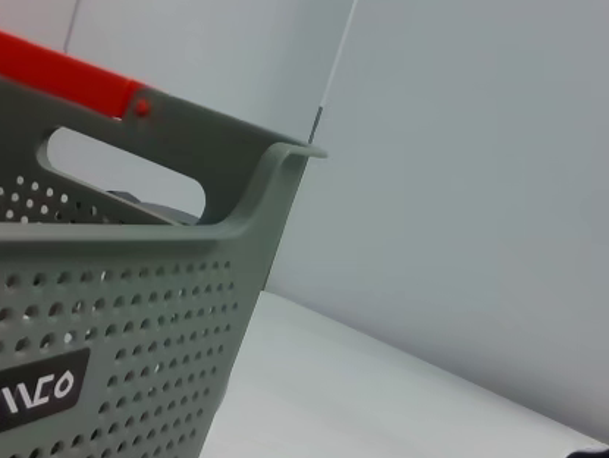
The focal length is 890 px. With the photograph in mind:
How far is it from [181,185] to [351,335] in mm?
243

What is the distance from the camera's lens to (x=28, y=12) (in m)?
0.564

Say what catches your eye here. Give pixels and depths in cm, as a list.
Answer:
- storage bin (30, 392): 27.6 cm

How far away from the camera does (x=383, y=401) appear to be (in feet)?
2.400

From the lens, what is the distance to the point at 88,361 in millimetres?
298

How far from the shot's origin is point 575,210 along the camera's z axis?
2.814 ft

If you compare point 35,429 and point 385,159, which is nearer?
point 35,429

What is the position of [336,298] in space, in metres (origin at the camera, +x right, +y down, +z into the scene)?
(0.034, 0.074, 0.948)

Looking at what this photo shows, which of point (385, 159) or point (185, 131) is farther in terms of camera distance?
point (385, 159)

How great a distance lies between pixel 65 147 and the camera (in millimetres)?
665

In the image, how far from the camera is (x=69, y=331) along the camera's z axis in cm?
28.2

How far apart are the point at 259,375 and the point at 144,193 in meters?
0.184

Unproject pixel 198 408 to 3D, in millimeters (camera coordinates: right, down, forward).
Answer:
(-46, 79, 392)

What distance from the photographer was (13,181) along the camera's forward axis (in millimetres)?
505

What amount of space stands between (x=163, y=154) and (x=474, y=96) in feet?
1.625

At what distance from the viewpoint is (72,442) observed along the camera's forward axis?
1.006ft

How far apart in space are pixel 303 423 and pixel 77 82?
282mm

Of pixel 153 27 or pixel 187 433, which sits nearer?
pixel 187 433
